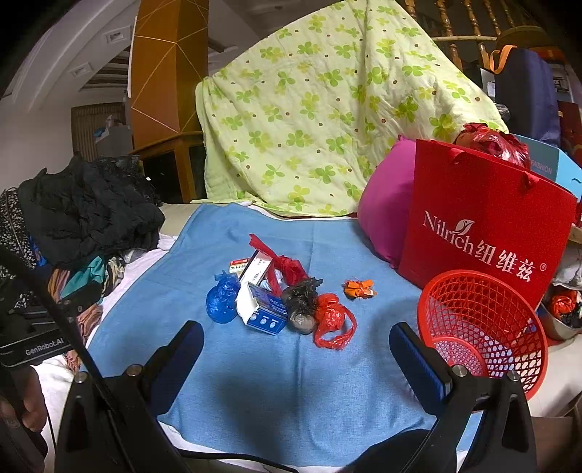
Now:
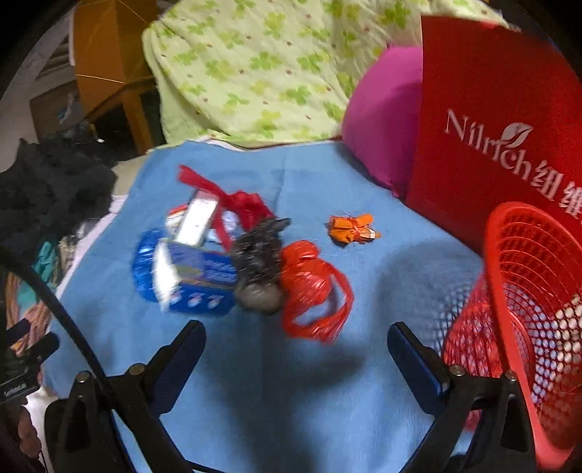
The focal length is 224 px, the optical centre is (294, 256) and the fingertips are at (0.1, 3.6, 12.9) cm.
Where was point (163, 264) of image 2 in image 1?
[246, 296]
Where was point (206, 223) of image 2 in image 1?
[261, 276]
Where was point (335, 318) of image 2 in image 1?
[345, 336]
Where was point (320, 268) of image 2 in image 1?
[339, 308]
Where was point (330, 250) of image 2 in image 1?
[344, 301]
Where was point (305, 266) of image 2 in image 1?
[331, 306]
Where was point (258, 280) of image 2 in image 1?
[303, 312]
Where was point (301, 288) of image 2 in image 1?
[328, 317]
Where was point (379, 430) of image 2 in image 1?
[370, 402]
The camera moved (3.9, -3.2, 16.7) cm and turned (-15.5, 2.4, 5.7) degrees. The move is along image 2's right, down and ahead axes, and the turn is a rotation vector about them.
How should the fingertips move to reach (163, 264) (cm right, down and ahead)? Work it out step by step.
Same point in image 1: (246, 296)
Lens distortion: too large to triangulate
Depth ≈ 20.2 cm
Right of the camera ≈ -13.6 cm
Down from the camera ≈ 0.8 cm
From the fingertips = (right, down, depth) - fingertips = (-13.6, 0.8, 20.2) - (0.1, 3.6, 12.9) = (-13.7, -2.8, 7.3) cm
Between the fingers? no
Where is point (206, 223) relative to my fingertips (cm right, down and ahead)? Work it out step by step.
Same point in image 1: (261, 276)
Lens distortion: too large to triangulate
Depth ≈ 31.9 cm
Right of the camera ≈ -13.5 cm
Down from the camera ≈ -4.9 cm
From the fingertips = (right, down, depth) - fingertips = (-13.5, -4.9, 31.9) - (0.1, 3.6, 12.9) = (-13.6, -8.5, 19.0) cm
Between the fingers? no
